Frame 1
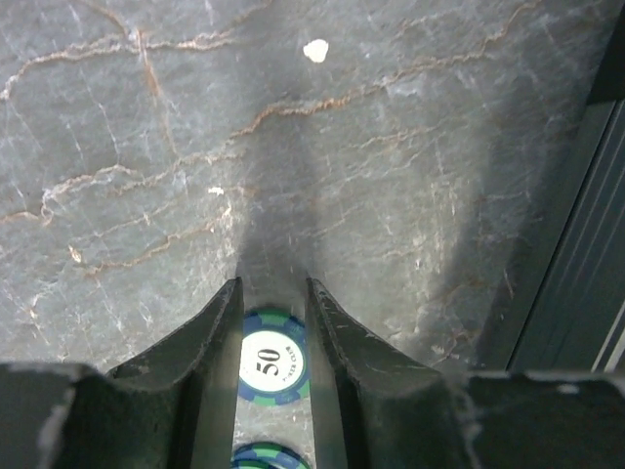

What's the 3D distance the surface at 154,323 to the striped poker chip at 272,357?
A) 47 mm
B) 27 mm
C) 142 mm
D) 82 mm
A
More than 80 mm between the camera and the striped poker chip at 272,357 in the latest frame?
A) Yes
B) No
A
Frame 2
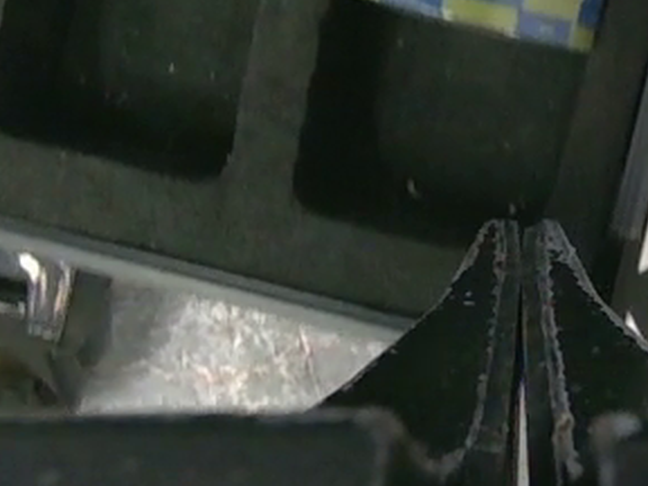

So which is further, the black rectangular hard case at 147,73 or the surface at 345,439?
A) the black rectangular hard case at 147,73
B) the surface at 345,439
A
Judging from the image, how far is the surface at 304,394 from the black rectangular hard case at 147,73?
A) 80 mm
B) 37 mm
A
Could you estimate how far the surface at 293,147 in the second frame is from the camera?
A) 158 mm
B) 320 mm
A
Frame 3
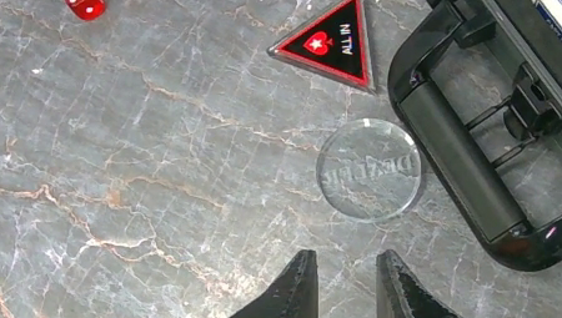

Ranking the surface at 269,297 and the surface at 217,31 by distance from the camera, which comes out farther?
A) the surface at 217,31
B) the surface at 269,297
A
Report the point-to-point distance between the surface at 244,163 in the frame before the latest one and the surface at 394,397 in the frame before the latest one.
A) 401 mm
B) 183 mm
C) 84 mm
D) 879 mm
C
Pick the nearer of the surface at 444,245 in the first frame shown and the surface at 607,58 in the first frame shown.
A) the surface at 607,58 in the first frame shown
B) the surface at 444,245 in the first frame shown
A
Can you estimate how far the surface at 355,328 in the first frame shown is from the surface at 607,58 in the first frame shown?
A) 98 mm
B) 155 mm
A
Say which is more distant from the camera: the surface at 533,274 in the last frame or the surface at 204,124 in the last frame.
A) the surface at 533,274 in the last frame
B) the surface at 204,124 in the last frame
B
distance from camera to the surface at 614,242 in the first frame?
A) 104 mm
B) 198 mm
A
